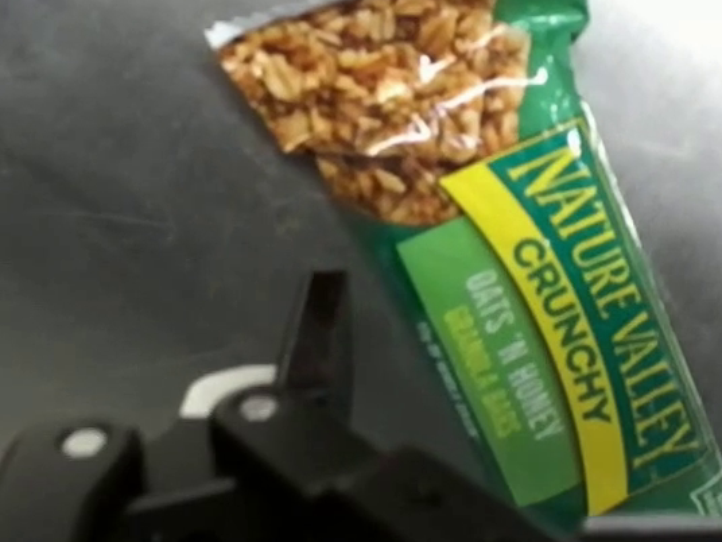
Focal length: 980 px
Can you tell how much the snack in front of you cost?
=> No, I can't tell its price from the photo.
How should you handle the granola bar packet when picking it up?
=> I should grip it gently so the crunchy bars inside don't get crushed.
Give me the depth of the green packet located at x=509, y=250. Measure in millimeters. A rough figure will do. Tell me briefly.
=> It's about 160 mm away.
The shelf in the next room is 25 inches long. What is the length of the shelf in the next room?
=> 25 inches.
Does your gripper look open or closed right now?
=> It's hard to tell from this view.
